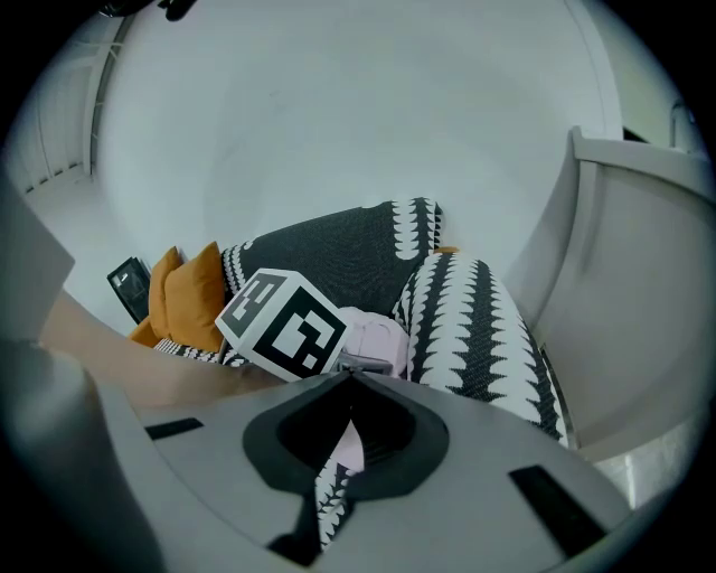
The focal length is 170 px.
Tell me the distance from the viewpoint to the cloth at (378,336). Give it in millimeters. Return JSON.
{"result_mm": 237}

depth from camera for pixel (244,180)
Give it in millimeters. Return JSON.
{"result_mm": 382}

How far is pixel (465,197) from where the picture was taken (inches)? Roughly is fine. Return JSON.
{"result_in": 11}

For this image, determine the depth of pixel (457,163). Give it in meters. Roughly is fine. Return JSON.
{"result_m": 0.26}

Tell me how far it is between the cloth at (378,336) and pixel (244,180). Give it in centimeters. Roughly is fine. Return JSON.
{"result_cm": 53}

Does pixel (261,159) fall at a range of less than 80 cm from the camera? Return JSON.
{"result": true}

